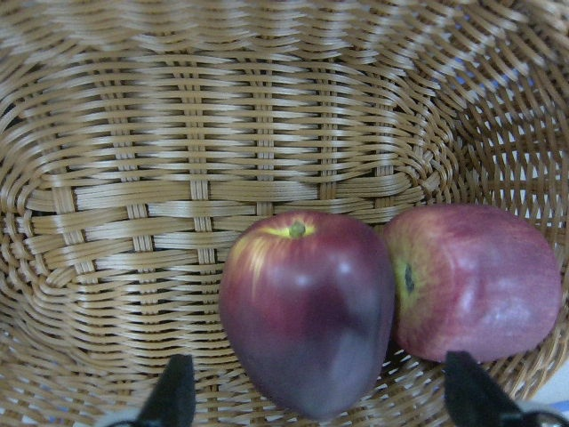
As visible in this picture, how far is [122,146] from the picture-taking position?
0.20m

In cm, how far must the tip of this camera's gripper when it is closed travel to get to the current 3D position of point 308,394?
2.2

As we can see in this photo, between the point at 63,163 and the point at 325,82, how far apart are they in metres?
0.13

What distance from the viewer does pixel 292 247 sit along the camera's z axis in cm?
16.9

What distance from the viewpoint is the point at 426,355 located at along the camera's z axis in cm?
19.6

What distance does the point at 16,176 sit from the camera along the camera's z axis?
0.19m

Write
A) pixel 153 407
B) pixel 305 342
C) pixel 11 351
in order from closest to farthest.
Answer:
pixel 153 407, pixel 305 342, pixel 11 351

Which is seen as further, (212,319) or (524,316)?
(212,319)

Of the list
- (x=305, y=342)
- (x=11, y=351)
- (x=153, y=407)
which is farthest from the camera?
(x=11, y=351)

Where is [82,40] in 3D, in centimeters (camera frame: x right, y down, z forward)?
(-9.0, -7.4, 17.7)

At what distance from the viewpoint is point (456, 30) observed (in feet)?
0.62

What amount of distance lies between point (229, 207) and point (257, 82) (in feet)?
0.21

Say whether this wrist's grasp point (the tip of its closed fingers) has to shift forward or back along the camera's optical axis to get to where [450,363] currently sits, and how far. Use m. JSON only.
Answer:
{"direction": "back", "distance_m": 0.019}

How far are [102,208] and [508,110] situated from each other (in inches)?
8.28

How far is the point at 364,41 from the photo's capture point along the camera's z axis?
20.1 cm

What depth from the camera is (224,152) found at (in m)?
0.20

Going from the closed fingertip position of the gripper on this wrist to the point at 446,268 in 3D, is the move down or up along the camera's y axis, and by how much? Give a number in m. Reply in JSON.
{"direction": "up", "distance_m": 0.035}

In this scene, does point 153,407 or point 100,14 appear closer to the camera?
point 153,407

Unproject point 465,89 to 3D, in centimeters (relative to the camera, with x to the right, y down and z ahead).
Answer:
(9.3, -6.4, 21.7)

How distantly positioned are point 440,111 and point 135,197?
17.1cm

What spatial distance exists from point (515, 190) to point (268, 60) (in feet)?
0.50

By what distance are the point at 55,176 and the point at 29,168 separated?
0.01 m

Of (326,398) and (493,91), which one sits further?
(493,91)

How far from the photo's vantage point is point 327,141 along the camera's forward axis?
215 mm

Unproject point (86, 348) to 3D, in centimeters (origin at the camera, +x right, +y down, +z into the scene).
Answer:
(-10.6, 7.2, 21.3)

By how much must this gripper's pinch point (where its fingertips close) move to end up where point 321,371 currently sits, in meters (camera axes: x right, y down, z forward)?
(0.002, 0.005, 0.007)

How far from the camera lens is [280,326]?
6.47 inches
